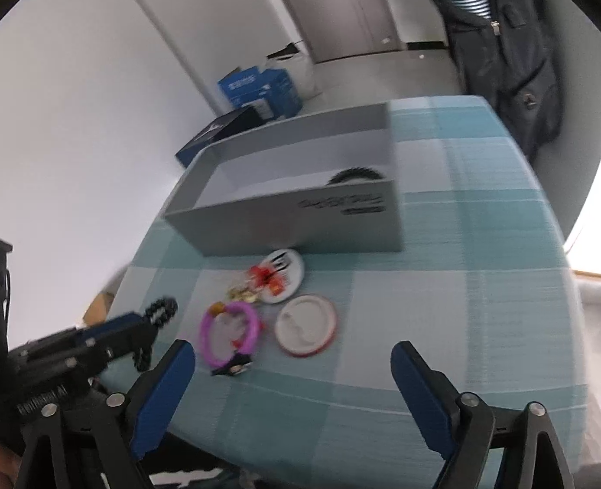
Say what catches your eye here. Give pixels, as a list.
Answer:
- pink ring (229, 332)

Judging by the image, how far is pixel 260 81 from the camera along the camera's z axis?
1.17 metres

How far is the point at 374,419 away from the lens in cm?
11.6

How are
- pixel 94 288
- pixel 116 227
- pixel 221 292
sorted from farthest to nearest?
1. pixel 116 227
2. pixel 94 288
3. pixel 221 292

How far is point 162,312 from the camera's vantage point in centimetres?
17.0

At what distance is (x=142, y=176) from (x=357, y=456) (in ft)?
3.78

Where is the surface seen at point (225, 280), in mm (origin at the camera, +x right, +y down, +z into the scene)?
(-63, 30, 219)

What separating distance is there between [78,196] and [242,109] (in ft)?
2.58

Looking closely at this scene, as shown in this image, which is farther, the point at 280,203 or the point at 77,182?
the point at 77,182

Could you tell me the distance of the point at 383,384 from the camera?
0.13m

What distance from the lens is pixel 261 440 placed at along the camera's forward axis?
0.419ft

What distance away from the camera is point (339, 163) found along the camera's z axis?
23.7 centimetres

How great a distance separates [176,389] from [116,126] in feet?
3.70

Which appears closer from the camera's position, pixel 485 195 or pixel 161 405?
pixel 161 405

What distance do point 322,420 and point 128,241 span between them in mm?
1053

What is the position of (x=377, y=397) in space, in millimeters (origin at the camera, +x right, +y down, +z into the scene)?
(42, 81, 123)

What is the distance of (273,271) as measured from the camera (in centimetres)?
19.4

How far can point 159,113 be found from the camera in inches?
38.04
